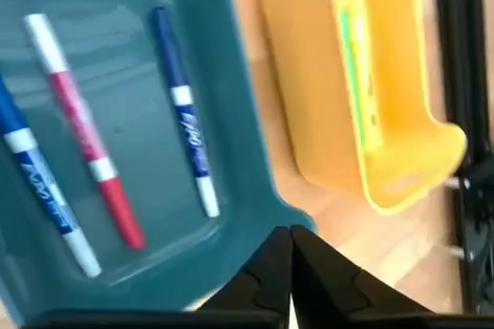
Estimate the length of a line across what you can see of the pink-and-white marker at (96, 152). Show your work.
Physical size ≈ 13.7 cm
Edges: (32, 14), (140, 248)
Apparent size = √((140 - 32)² + (248 - 14)²) = 258 px
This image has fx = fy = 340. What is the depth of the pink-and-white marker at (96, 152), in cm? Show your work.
Distance = focal length × physical size / apparent size = 340 × 13.7 / 258 = 18.1 cm
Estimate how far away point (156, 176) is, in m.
0.214
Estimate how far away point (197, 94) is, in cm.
22.0
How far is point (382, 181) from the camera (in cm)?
28.1
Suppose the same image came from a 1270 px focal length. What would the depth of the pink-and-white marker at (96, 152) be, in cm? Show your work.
Distance = focal length × physical size / apparent size = 1270 × 13.7 / 258 = 67.4 cm
